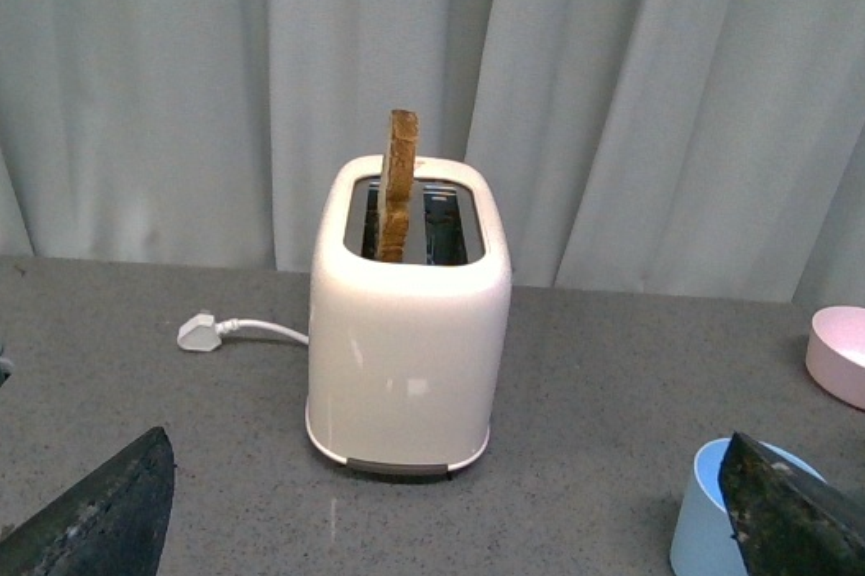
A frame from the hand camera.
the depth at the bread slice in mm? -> 374
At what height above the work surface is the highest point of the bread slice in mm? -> 239
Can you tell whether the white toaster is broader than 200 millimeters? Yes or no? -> no
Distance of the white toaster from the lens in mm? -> 405
